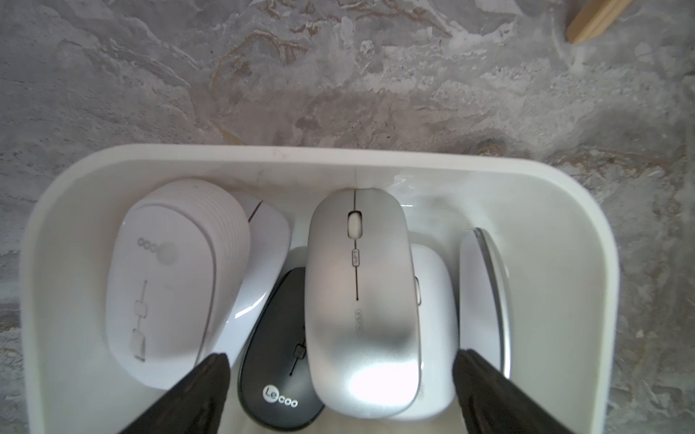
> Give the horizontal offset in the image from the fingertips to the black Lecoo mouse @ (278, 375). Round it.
left 3 centimetres
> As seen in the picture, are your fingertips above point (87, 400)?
yes
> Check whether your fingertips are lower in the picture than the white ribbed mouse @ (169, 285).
yes
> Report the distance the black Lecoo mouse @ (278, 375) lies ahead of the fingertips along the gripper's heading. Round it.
2 centimetres
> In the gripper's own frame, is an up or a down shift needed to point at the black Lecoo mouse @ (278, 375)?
down
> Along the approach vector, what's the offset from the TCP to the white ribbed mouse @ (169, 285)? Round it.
2 centimetres
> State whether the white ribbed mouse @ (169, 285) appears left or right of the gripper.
left
